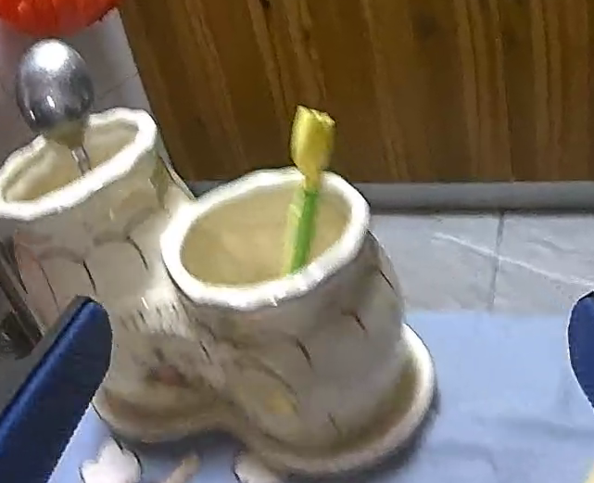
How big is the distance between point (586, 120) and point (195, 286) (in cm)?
95.4

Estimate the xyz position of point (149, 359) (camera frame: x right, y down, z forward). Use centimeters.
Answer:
(-6.3, 5.2, 23.6)

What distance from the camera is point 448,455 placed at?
0.797 ft

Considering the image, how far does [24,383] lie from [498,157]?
3.536ft

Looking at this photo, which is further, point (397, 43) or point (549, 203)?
point (549, 203)

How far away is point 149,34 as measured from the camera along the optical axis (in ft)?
3.761

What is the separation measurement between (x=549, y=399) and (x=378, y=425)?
82mm

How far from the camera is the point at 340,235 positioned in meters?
0.225

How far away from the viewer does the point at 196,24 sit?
43.00 inches

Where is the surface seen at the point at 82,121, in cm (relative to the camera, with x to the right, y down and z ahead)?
(-10.5, -5.5, 25.9)

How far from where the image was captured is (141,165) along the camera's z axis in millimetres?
216

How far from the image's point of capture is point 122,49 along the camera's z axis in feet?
3.846

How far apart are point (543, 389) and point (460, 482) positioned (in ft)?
0.198

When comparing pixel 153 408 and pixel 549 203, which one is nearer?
pixel 153 408

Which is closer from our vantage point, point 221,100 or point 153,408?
point 153,408

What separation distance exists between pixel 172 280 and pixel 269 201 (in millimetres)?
59

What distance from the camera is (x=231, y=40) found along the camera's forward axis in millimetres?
1089

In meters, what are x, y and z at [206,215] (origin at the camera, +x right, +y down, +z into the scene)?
(-0.038, -0.010, 0.239)

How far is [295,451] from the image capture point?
24.3 cm

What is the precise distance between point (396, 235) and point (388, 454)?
96.0 centimetres

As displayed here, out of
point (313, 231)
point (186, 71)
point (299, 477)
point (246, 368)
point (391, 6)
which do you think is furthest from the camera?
point (186, 71)

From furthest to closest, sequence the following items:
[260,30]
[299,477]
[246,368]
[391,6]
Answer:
[260,30]
[391,6]
[299,477]
[246,368]

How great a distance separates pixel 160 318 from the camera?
0.225 meters
